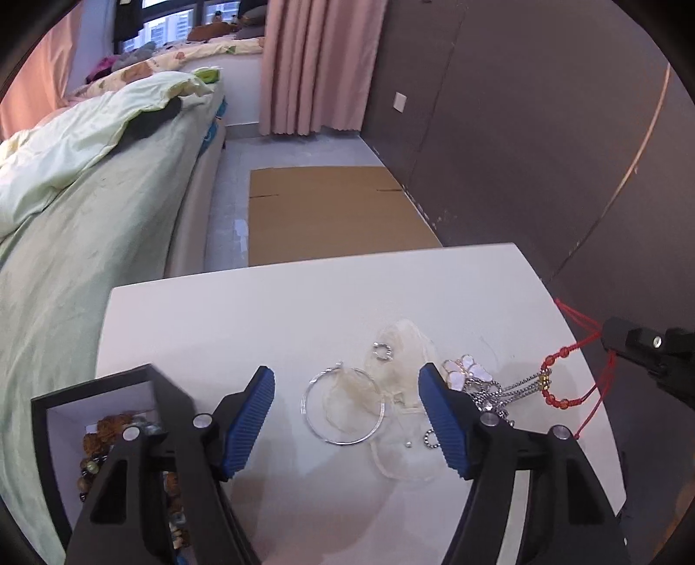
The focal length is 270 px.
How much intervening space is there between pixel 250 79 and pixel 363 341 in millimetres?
1595

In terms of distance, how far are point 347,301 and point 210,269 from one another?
0.707m

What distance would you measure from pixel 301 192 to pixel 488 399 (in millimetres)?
1054

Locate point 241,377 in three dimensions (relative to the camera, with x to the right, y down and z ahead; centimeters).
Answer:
(-6.9, 5.1, 16.0)

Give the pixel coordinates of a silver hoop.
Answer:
[306,406]

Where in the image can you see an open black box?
(86,386)

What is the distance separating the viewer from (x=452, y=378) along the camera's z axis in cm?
18.1

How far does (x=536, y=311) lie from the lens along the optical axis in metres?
0.231

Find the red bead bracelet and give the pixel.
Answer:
(560, 395)

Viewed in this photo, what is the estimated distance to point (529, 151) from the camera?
0.508m

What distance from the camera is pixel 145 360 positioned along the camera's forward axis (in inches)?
5.85

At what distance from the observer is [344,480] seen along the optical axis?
132 millimetres

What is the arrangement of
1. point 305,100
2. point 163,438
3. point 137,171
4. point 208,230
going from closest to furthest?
point 163,438 → point 137,171 → point 208,230 → point 305,100

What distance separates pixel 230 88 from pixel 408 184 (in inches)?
44.99

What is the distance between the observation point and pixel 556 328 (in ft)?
0.726

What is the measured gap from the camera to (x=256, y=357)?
0.169m

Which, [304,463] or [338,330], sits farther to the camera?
[338,330]

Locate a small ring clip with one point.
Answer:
(383, 350)

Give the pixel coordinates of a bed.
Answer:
(86,217)

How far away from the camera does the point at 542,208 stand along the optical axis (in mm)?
526

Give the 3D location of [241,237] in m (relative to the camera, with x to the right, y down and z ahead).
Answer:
(-0.363, -0.206, 0.851)

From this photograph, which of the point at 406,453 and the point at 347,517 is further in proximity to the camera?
the point at 406,453

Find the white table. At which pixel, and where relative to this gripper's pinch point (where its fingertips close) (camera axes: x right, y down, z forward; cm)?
(259, 320), offset (-6.3, -1.8, 5.5)
